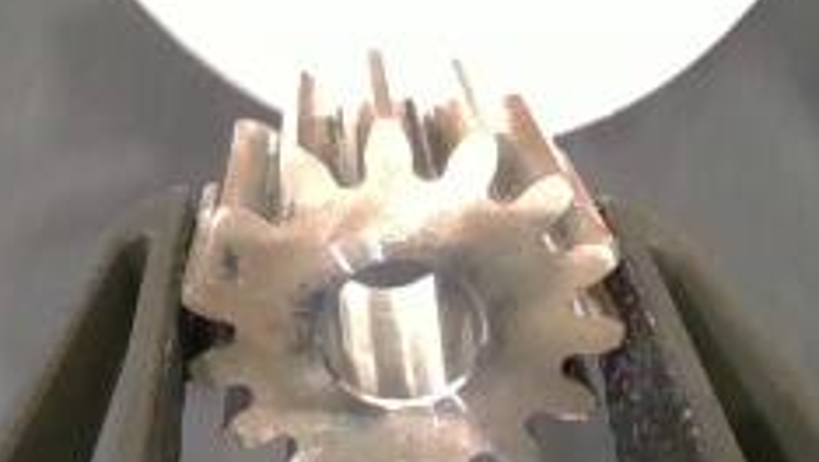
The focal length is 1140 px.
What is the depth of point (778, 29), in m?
0.21
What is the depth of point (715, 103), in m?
0.22
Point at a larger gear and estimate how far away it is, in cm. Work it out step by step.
Pixel: (484, 257)
Opposite edges: (246, 393), (570, 171)
Span in pixels = √((570 − 246)² + (393 − 171)²) = 393 px
Real span ≈ 3.6 cm
Depth = focal length × real span ÷ span in pixels = 1140 × 3.6 ÷ 393 = 10.4 cm
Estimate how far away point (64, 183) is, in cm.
20.6
